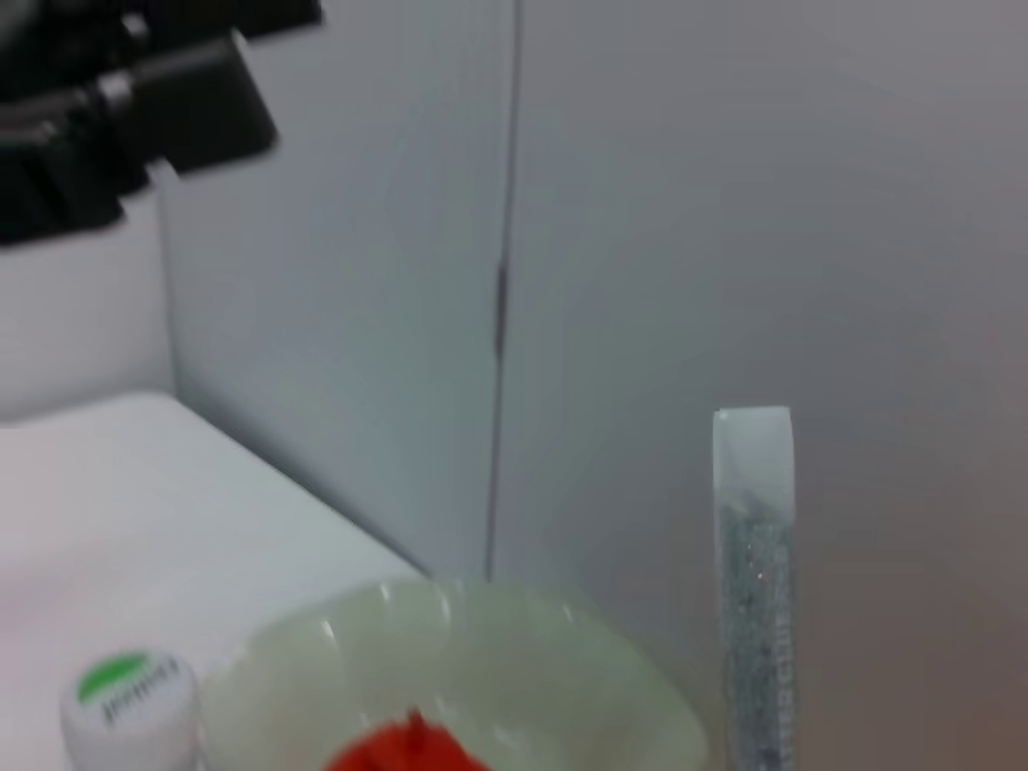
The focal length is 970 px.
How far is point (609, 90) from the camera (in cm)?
41.0
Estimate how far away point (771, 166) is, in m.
0.365
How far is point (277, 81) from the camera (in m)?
0.595
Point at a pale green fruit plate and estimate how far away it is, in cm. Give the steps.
Pixel: (540, 689)
Endpoints: (212, 676), (662, 676)
Apparent span = 662 − 212 = 450 px
Real span ≈ 20.1 cm
Depth = focal length × real span / apparent span = 970 × 20.1 / 450 = 43.3 cm
